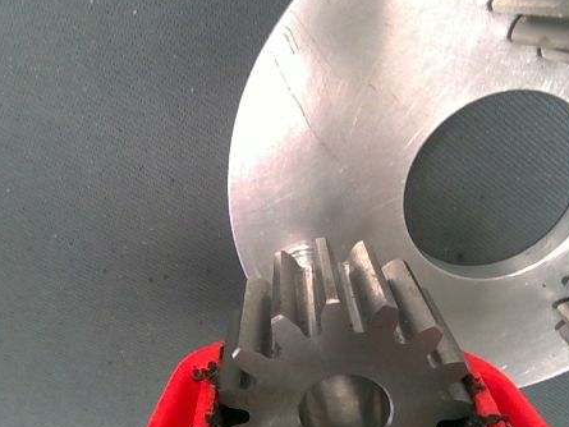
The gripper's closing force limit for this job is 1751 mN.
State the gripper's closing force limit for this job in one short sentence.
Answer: The gripper's closing force limit is 1751 mN.
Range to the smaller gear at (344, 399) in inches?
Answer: Approximately 3.4 in.
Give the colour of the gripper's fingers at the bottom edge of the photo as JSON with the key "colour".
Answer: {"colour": "red"}
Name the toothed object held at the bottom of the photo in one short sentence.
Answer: It is a metal gear.
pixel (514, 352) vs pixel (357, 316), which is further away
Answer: Pixel (514, 352).
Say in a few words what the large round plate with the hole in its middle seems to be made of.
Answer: Smooth, shiny metal
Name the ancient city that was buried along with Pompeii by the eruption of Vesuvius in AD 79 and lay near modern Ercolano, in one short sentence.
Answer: The city was Herculaneum.
